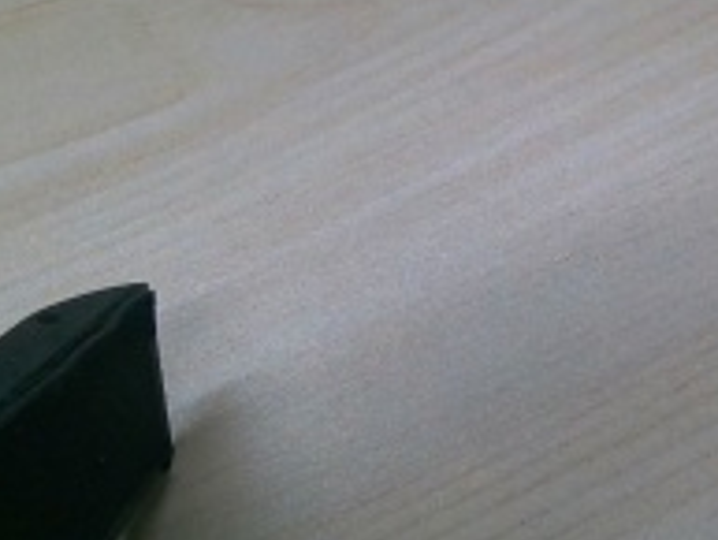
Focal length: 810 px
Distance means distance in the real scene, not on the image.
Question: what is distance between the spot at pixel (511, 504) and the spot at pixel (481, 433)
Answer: About 1.0 cm, straight-line.

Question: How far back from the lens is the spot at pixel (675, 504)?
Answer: Close to 9.4 cm.

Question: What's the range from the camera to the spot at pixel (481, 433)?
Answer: The spot at pixel (481, 433) sits about 10.1 cm away.

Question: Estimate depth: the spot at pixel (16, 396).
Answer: The camera is 7.1 cm from the spot at pixel (16, 396).

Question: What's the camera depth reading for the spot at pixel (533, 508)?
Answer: The camera is 9.6 cm from the spot at pixel (533, 508).

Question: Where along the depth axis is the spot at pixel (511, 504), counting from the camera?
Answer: I'd estimate 9.7 cm.

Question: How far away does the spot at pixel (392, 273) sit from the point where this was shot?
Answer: Its depth is about 11.3 cm.

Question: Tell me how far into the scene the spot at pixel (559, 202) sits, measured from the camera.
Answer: 11.4 cm, roughly.

